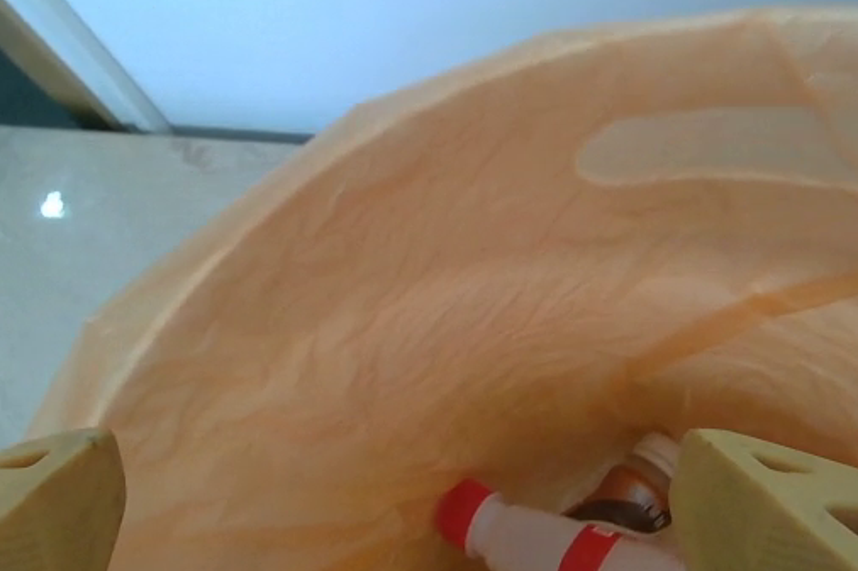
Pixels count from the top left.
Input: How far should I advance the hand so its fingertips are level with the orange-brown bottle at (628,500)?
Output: approximately 163 millimeters
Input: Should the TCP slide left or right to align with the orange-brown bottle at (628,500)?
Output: right
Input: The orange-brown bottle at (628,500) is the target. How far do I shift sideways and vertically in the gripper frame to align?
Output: right: 113 millimeters, down: 198 millimeters
